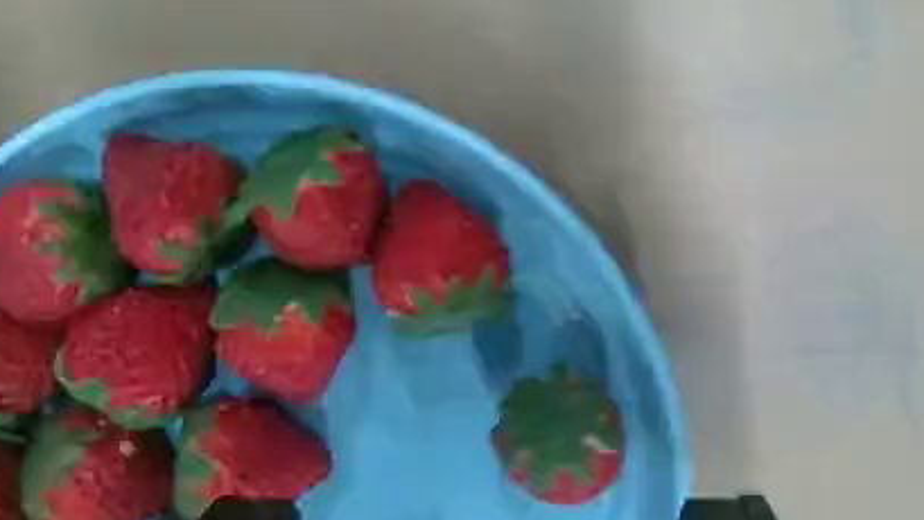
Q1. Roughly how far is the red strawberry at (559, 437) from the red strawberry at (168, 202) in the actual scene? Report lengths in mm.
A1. 99 millimetres

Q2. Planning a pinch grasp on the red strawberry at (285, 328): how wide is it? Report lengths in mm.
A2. 29 millimetres

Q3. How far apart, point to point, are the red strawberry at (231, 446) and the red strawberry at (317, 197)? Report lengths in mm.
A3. 62 millimetres

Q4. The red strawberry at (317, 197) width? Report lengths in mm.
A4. 28 millimetres

